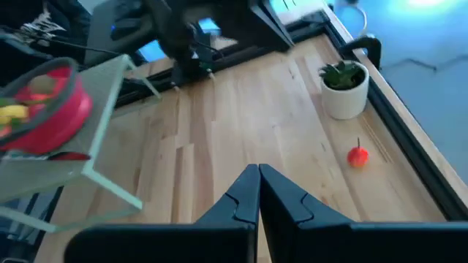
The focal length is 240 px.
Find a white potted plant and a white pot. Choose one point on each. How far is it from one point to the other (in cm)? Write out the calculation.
White potted plant: at (345, 76), depth: about 39.2 cm
White pot: at (344, 102), depth: about 39.7 cm
Gap across the image: about 4.3 cm
Depth gap = 39.7 - 39.2 = 0.5 cm
Total distance = sqrt(gap across the image^2 + depth gap^2) = sqrt(4.3^2 + 0.5^2) = 4.3 cm
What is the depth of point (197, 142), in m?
0.52
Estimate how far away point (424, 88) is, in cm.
137.8
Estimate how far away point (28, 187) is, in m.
0.38
